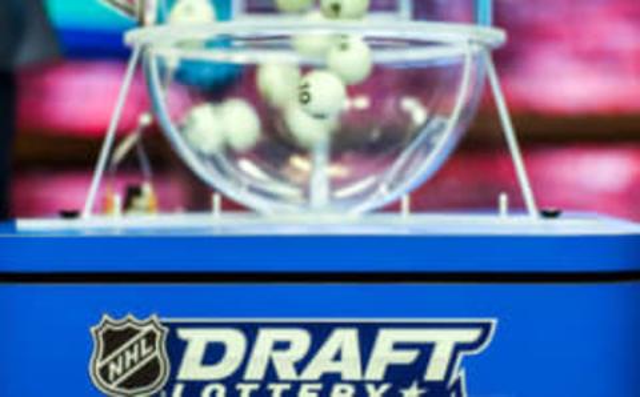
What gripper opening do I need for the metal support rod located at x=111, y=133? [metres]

about 0.007 m

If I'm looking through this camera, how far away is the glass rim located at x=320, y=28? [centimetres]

about 164.6 cm

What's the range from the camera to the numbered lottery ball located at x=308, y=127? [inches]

about 66.9 in

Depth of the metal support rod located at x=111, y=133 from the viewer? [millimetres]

about 1709 mm

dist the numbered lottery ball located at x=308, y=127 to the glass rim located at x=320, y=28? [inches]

about 3.6 in

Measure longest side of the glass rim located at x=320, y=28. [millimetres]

about 301 mm

